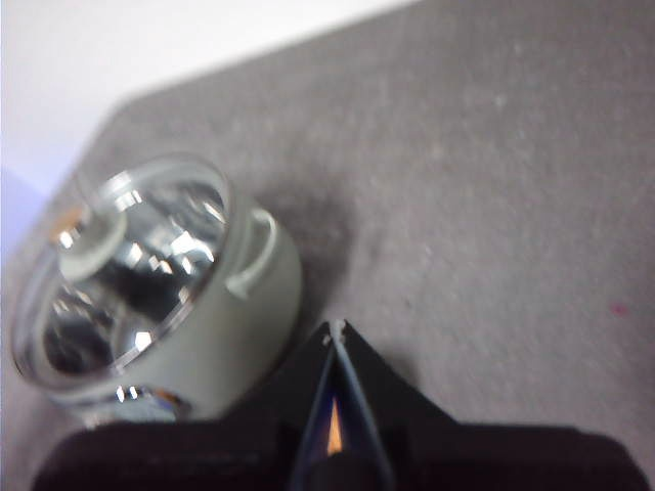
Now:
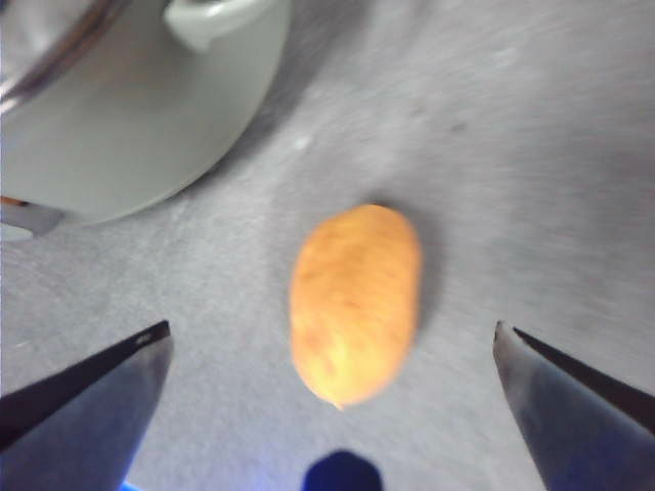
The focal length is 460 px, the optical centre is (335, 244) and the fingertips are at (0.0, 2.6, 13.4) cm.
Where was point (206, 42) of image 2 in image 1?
[245, 294]
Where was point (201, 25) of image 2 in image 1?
[242, 285]
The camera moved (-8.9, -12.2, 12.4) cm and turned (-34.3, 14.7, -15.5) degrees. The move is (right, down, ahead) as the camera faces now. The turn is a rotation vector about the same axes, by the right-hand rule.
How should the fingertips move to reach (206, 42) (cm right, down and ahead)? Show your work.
In image 1: (245, 294)
Lens distortion: small
With the camera's turn undone = (245, 294) rotated by (34.3, -14.7, 15.5) degrees = (117, -65)
Disparity in y = -65 - 42 = -107 px
Pixels from centre = -65 - 244 = -309 px
Depth = (focal length × move down - pixels from centre × move ahead) / disparity = (460 × (-12.2) - (-309) × 12.4) / (-107) = (-5612 - (-3831.6)) / (-107) = -1780.4 / (-107) = 16.6 cm
Right of the camera = (x - centre x) × depth / focal length = (206 - 335) × 16.6 / 460 = -4.7 cm
Down from the camera = (y - centre y) × depth / focal length = (42 - 244) × 16.6 / 460 = -7.3 cm
From the fingertips = (right, down, depth) - fingertips = (-4.7, -7.3, 16.6) - (0.0, 2.6, 13.4) = (-4.7, -9.9, 3.2) cm
Would the fingertips close on that exact spot? no
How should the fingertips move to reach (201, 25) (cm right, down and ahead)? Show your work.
In image 1: (242, 285)
Lens distortion: small
With the camera's turn undone = (242, 285) rotated by (34.3, -14.7, 15.5) degrees = (113, -80)
Disparity in y = -80 - 25 = -105 px
Pixels from centre = -80 - 244 = -324 px
Depth = (focal length × move down - pixels from centre × move ahead) / disparity = (460 × (-12.2) - (-324) × 12.4) / (-105) = (-5612 - (-4017.6)) / (-105) = -1594.4 / (-105) = 15.2 cm
Right of the camera = (x - centre x) × depth / focal length = (201 - 335) × 15.2 / 460 = -4.4 cm
Down from the camera = (y - centre y) × depth / focal length = (25 - 244) × 15.2 / 460 = -7.2 cm
From the fingertips = (right, down, depth) - fingertips = (-4.4, -7.2, 15.2) - (0.0, 2.6, 13.4) = (-4.4, -9.8, 1.8) cm
Would the fingertips close on that exact spot? no
